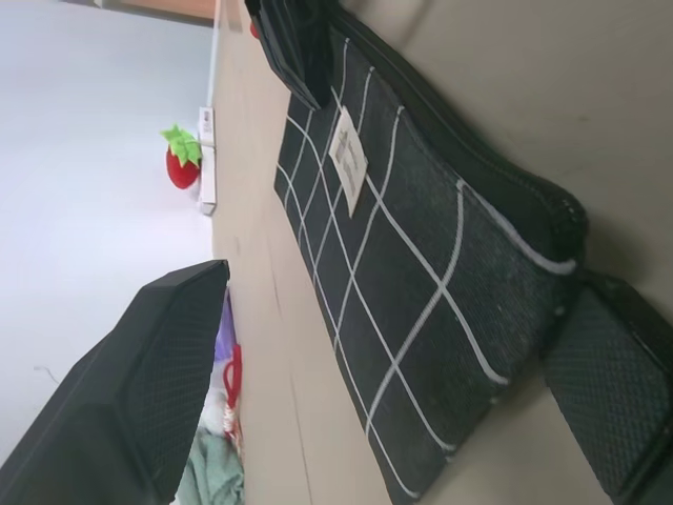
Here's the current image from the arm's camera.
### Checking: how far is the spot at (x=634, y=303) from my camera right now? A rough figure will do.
7 cm.

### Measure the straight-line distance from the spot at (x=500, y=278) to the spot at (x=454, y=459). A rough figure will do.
7 cm.

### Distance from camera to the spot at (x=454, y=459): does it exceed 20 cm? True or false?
False.

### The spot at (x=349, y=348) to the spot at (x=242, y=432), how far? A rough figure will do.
41 cm.

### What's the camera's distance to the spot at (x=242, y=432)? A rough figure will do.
52 cm.

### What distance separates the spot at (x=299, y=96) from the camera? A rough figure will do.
21 cm.

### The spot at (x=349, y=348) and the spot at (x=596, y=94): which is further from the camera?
The spot at (x=349, y=348).

